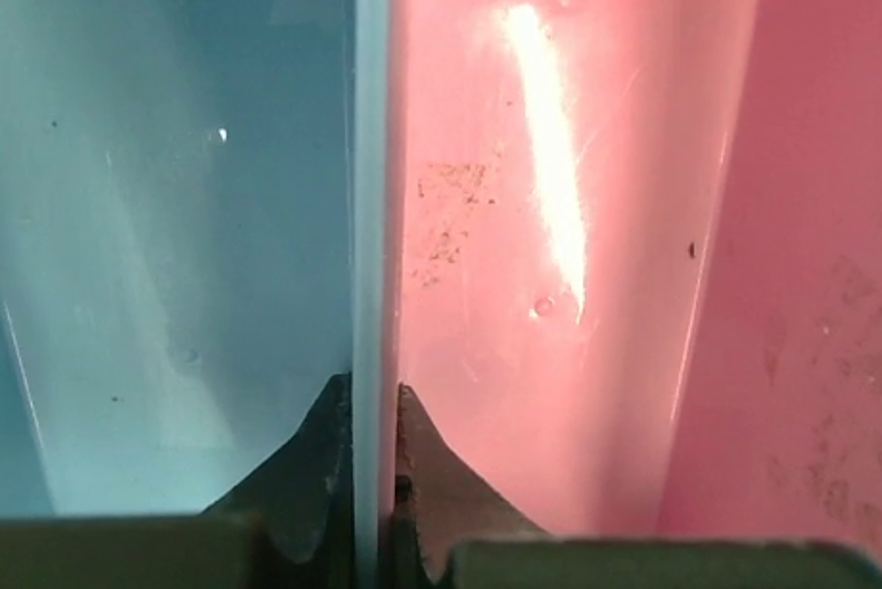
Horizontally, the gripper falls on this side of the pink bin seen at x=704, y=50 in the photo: left
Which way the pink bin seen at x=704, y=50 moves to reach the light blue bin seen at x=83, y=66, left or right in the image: left.
